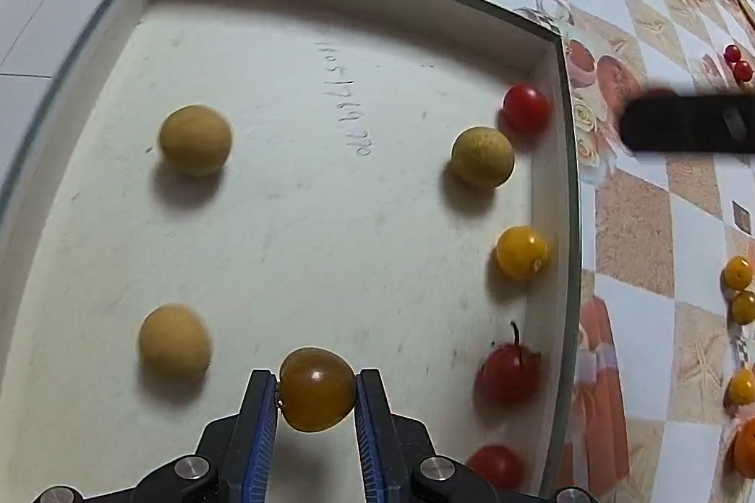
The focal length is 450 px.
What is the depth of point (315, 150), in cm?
17.6
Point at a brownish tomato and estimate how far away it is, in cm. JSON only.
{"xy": [315, 389], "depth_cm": 11.2}
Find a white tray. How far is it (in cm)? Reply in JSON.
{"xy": [562, 207], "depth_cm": 16.2}
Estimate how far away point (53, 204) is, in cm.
16.0
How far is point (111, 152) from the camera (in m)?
0.17
